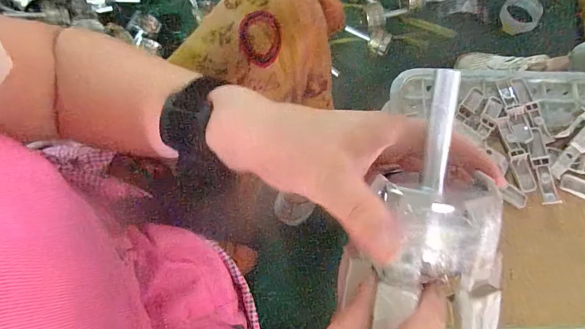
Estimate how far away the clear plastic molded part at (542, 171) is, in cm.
43.8
